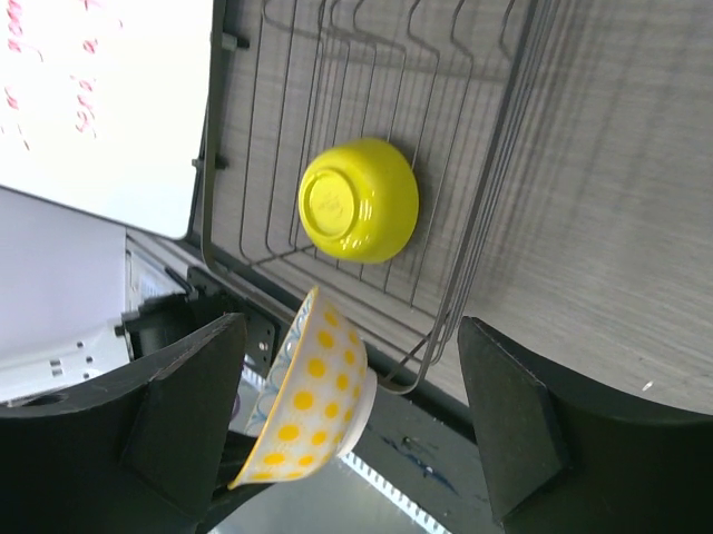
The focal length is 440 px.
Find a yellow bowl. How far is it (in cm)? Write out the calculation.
Position in the image: (358, 188)
Edge pixels: (358, 139), (358, 260)
Size in pixels = 260 - 139 = 121 px
Real size ≈ 10.1 cm
Distance = focal length * real size / size in pixels = 440 * 10.1 / 121 = 36.7 cm
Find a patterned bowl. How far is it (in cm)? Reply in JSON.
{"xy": [315, 399], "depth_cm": 20.9}
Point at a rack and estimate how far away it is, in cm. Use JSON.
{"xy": [431, 77], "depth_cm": 35.9}
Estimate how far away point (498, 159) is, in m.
0.33
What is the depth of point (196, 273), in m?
0.62
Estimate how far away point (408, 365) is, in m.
0.43
